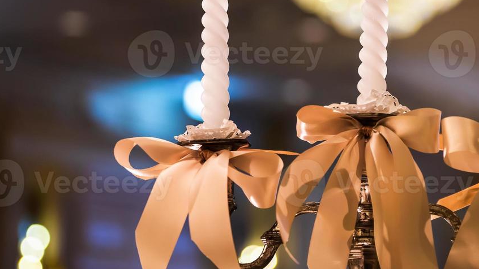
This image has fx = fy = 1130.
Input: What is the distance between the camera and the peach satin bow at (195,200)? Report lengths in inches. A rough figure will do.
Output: It's about 39 inches away.
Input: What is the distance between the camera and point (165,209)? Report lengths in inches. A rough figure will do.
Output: It's about 40 inches away.
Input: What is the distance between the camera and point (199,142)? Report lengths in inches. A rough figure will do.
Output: It's about 41 inches away.
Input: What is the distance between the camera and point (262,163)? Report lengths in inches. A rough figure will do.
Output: It's about 41 inches away.
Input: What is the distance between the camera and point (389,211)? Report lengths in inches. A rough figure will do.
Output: It's about 38 inches away.
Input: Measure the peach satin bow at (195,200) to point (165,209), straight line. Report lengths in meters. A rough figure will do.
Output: That's roughly 0.03 meters.
